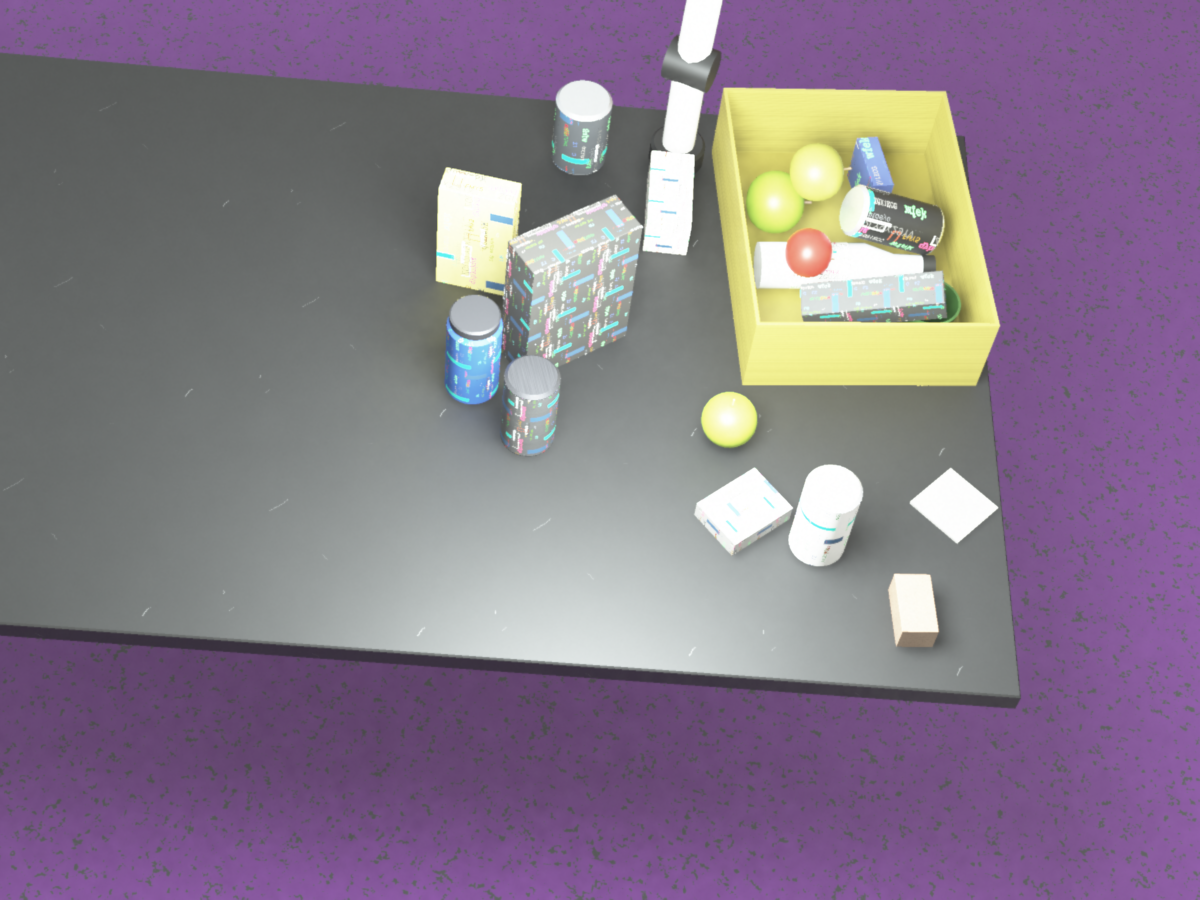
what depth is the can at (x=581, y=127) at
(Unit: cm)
The can at (x=581, y=127) sits about 258 cm away.
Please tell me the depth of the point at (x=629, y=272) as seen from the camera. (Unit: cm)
Depth: 239 cm.
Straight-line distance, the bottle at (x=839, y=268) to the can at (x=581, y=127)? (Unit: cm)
38 cm
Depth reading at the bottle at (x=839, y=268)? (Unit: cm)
Depth: 253 cm.
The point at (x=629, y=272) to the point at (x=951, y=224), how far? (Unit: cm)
~48 cm
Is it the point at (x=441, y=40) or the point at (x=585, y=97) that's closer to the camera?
That would be the point at (x=585, y=97).
